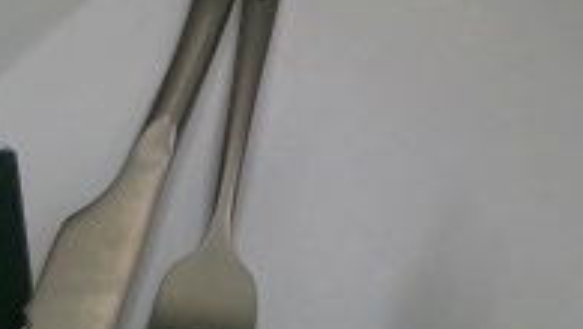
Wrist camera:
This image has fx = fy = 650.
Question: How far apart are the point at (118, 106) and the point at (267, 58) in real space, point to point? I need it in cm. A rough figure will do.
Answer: 5 cm

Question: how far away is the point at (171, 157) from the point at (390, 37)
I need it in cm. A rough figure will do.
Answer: 9 cm

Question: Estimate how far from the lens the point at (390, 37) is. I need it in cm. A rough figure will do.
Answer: 22 cm

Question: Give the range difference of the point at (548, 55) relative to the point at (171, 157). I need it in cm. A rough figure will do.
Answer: 5 cm

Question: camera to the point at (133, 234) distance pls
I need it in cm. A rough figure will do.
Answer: 16 cm

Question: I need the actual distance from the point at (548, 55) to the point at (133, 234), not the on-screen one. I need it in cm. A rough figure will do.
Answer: 15 cm

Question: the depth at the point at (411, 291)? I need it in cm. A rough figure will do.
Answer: 16 cm

